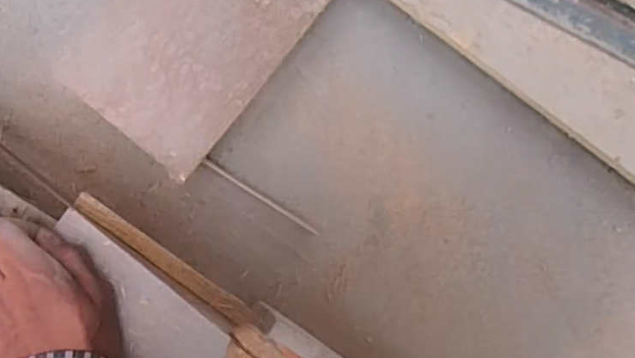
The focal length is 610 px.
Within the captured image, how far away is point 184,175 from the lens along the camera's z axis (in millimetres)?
475

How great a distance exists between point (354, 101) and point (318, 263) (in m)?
0.16

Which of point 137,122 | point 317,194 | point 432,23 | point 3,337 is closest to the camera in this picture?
point 3,337

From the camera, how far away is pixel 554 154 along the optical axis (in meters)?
0.64

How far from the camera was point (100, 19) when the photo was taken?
1.525ft

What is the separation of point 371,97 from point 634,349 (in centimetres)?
36.0

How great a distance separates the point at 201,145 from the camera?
0.48m

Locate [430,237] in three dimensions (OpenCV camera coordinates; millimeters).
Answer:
(106, 54, 601)

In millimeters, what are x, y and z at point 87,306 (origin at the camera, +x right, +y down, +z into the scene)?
(-144, 79, 371)

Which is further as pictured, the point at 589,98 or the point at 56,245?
the point at 589,98

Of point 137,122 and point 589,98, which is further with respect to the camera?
point 589,98

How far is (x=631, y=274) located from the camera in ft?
2.15

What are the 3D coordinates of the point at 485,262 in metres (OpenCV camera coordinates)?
(0.158, 0.079, 0.613)

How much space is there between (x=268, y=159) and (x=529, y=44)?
24.4 centimetres

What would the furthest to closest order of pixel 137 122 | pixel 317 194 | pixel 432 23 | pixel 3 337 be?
1. pixel 317 194
2. pixel 432 23
3. pixel 137 122
4. pixel 3 337

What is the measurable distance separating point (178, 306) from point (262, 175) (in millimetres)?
176

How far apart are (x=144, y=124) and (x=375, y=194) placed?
9.12 inches

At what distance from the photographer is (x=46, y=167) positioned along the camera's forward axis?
20.28 inches

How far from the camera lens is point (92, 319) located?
0.37m

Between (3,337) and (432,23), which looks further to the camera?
(432,23)

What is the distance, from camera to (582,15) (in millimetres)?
522

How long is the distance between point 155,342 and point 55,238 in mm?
99

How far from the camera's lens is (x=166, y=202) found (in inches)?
21.29
